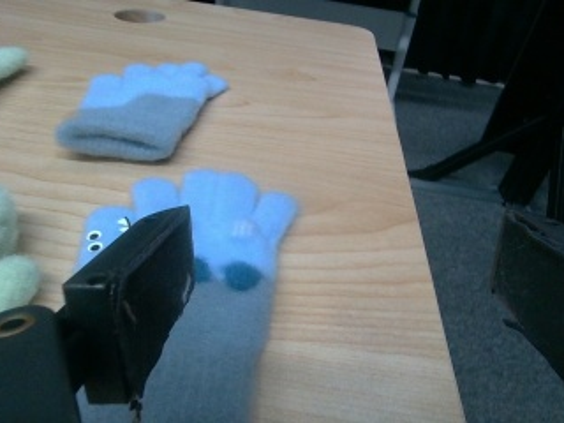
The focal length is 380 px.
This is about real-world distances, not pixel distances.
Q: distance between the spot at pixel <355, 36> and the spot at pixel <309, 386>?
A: Estimated: 16.0 inches.
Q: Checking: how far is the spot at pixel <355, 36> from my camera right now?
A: Looks like 16.9 inches.
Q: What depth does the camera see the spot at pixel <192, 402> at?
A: It's about 4.1 inches away.
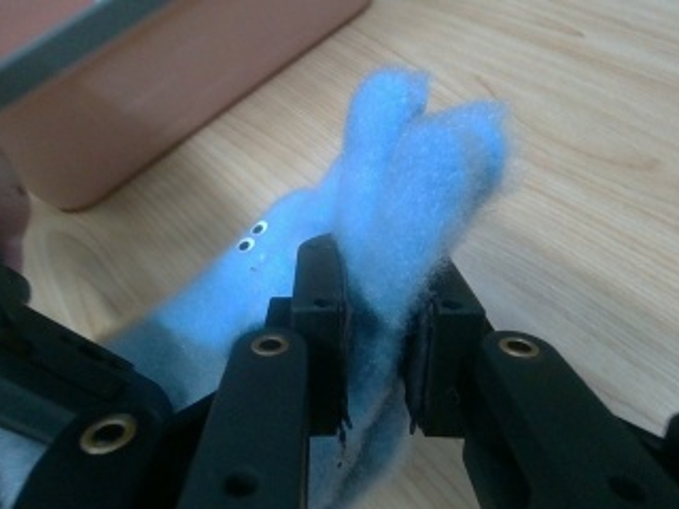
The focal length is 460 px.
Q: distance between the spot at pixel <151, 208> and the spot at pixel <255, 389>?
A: Estimated: 8.2 inches.
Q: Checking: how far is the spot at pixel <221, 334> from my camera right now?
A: Looks like 4.1 inches.
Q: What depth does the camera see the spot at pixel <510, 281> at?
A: It's about 7.5 inches away.
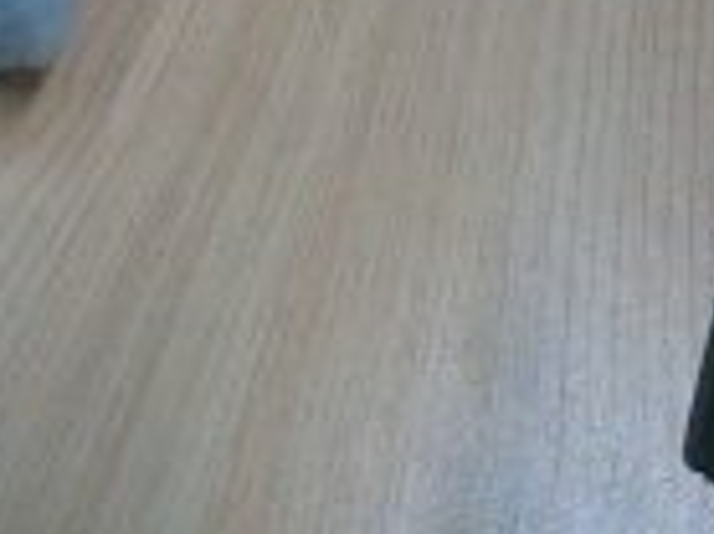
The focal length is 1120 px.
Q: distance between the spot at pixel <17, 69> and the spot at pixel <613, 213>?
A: Estimated: 3.2 inches.
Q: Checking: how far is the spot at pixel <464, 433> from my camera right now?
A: Looks like 5.2 inches.
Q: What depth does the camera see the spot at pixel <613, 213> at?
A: It's about 6.0 inches away.
